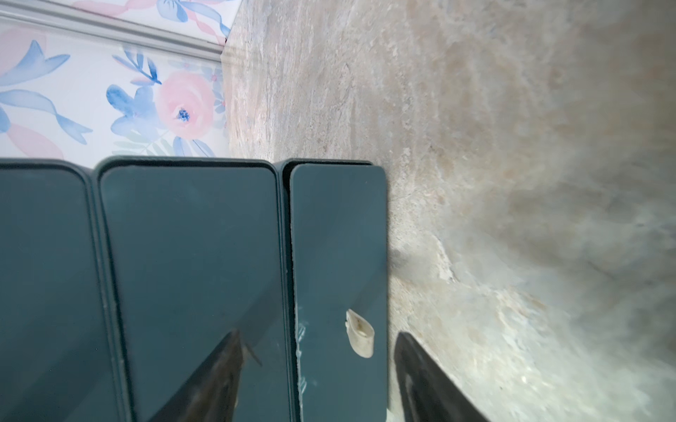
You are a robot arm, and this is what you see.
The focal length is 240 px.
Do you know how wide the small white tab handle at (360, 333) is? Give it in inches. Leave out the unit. 0.6
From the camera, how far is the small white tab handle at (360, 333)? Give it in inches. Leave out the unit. 5.5
